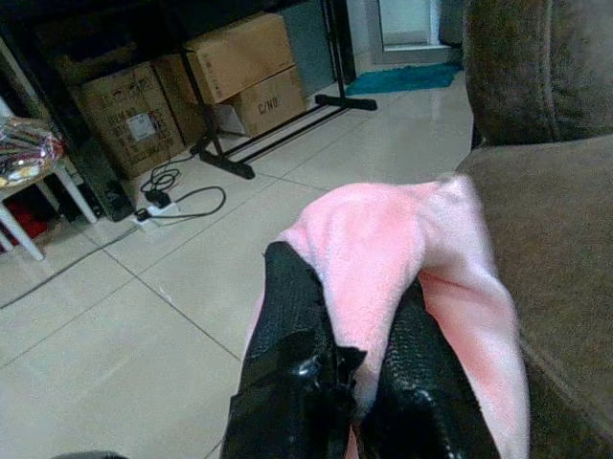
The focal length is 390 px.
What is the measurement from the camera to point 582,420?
0.206m

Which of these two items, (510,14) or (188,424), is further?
(188,424)

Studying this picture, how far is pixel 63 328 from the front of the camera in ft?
3.061

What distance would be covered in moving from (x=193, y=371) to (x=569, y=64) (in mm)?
746

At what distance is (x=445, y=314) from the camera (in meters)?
0.106

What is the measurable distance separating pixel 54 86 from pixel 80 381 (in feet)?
2.795

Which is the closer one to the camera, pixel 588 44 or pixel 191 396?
pixel 588 44

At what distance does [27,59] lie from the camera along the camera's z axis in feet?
3.533

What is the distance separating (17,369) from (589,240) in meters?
1.073

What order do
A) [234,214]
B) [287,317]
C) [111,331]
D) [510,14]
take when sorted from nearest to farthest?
1. [287,317]
2. [510,14]
3. [111,331]
4. [234,214]

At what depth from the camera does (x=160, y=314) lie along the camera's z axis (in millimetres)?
897

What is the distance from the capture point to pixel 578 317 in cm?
23.2

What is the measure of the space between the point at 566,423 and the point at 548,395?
0.015m

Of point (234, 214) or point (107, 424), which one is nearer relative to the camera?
point (107, 424)

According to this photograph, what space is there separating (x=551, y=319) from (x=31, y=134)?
1.342m

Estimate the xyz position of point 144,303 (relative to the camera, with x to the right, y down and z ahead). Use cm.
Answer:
(-39.4, 18.9, 93.7)

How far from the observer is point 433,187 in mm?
116

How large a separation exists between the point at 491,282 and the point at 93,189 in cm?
140.0

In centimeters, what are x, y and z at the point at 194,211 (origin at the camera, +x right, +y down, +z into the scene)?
(-35.9, -4.4, 124.2)

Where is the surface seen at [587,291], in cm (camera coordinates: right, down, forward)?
(17.3, 4.1, 24.0)

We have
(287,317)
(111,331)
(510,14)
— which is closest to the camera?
(287,317)

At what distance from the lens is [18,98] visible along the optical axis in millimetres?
1341

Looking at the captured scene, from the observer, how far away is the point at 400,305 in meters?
0.065
